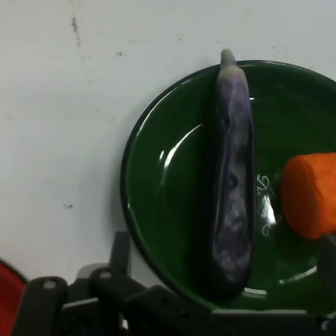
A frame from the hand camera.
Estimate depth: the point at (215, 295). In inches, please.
12.3 in
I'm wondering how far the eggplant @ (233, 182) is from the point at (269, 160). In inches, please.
2.6 in
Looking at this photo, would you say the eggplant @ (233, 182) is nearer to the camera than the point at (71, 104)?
Yes
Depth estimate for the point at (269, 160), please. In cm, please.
36.7 cm
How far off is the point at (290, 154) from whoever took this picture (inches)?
14.6 in
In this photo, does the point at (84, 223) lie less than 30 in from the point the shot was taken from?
Yes
